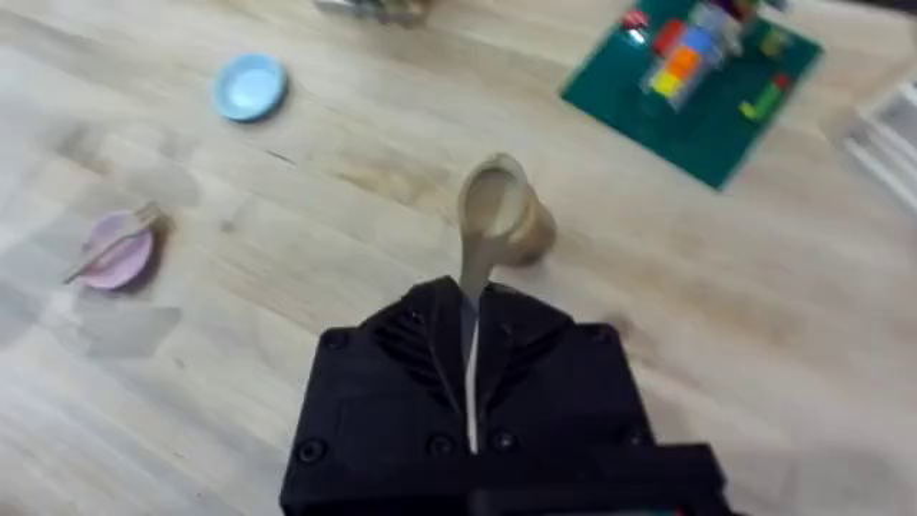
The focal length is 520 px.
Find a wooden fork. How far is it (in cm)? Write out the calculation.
Position in the image: (138, 222)
Opposite edges: (75, 265), (159, 207)
Size in the image = sqrt((159 - 75)^2 + (265 - 207)^2) = 102 px
True size: about 10.5 cm
Distance = focal length * true size / size in the image = 520 * 10.5 / 102 = 53.5 cm
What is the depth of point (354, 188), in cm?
49.0
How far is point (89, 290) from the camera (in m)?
0.51
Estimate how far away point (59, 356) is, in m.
0.49
